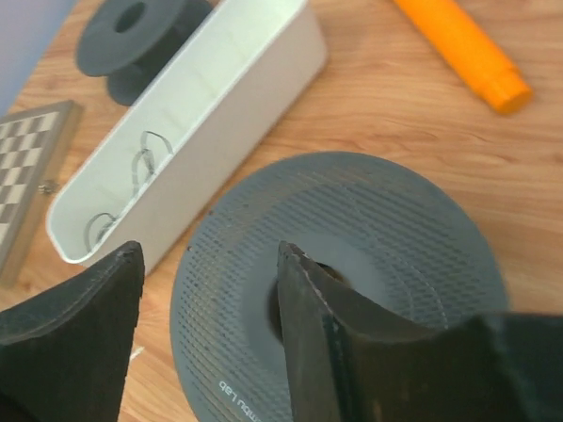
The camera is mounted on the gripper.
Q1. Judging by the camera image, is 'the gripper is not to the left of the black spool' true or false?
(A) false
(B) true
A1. (A)

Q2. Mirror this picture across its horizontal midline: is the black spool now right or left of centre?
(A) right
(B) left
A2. (A)

